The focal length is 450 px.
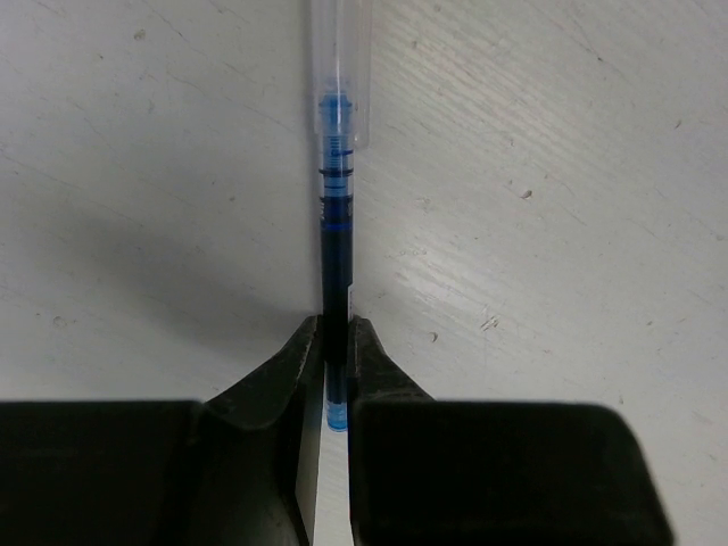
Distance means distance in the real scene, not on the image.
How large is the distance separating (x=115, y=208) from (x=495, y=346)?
0.130 metres

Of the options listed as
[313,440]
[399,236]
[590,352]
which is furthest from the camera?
[590,352]

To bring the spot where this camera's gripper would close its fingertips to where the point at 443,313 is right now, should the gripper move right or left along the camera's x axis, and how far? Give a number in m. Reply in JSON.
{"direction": "right", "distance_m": 0.035}

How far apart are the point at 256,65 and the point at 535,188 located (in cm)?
8.7

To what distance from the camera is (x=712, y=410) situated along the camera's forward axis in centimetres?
17.4

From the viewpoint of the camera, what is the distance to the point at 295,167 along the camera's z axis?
0.419 ft

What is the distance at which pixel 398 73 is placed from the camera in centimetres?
11.9

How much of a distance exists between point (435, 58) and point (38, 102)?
0.349 ft

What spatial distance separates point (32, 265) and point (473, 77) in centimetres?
14.2

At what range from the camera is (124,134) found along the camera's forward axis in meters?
0.122

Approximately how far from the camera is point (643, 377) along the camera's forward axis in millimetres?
165

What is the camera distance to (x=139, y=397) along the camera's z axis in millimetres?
159

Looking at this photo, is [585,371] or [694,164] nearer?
[694,164]

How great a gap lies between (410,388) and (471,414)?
0.177 ft

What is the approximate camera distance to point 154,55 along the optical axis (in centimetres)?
11.4

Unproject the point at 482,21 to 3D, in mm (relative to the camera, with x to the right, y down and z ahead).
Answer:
(33, -66, 114)

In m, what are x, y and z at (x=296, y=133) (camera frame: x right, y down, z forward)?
(-0.016, -0.040, 0.124)

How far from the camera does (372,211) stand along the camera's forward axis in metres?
0.134

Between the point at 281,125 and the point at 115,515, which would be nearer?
the point at 115,515

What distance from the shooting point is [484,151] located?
0.128m

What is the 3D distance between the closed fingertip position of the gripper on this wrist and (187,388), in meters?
0.060

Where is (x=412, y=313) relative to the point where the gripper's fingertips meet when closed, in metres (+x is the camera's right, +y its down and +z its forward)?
(0.024, -0.005, 0.000)

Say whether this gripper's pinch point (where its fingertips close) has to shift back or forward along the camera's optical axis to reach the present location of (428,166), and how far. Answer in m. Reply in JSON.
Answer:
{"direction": "back", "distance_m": 0.020}

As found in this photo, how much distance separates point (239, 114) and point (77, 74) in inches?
1.66

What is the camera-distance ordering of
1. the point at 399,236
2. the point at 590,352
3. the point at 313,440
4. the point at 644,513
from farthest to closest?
the point at 590,352
the point at 399,236
the point at 313,440
the point at 644,513

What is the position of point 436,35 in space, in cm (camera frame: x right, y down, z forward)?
(2.1, -6.3, 11.5)
